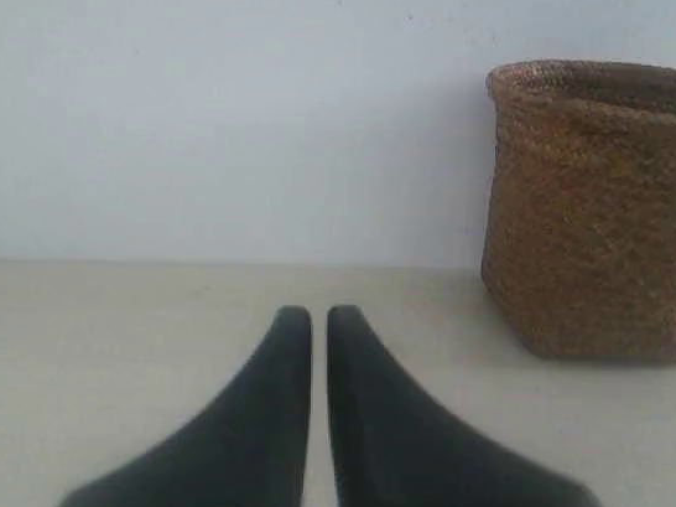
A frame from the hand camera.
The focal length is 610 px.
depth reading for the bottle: Not in view
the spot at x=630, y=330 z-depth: 52.8 centimetres
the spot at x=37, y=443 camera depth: 43.3 centimetres
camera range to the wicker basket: 48.0 centimetres
